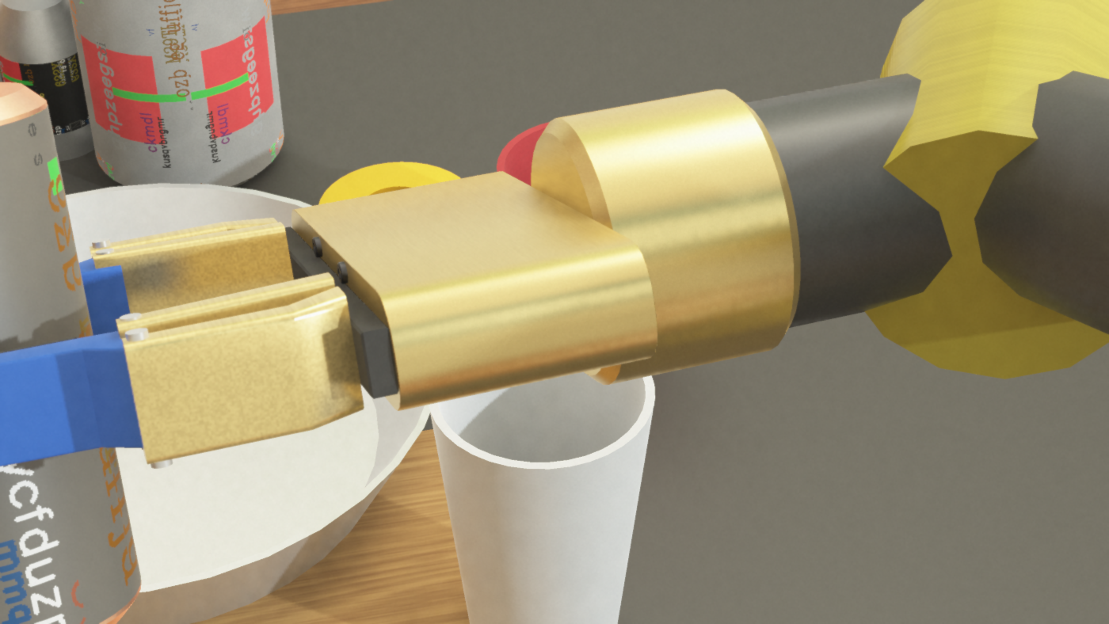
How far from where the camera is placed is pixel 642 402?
65.3 cm

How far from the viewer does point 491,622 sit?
2.242ft

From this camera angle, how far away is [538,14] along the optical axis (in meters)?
1.057

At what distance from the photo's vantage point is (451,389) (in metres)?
0.417

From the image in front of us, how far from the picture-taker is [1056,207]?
0.446 meters

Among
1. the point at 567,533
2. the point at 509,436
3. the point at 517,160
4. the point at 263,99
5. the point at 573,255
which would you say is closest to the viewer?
the point at 573,255

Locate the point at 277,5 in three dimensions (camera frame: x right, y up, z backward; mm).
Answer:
(-385, 426, -2804)

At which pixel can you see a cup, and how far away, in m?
[544, 511], 0.634 m

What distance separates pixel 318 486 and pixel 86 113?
27.1cm

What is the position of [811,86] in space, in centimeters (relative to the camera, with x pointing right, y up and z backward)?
(12.8, 11.2, -100.1)

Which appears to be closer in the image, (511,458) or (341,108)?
(511,458)

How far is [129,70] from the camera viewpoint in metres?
0.881

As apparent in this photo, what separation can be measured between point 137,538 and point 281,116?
268 mm

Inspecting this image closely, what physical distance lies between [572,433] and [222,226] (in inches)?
8.45

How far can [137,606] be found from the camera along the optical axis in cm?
68.8

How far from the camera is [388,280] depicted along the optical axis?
42.4 cm

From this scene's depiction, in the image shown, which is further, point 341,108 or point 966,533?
point 341,108

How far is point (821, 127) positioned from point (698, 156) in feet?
0.114
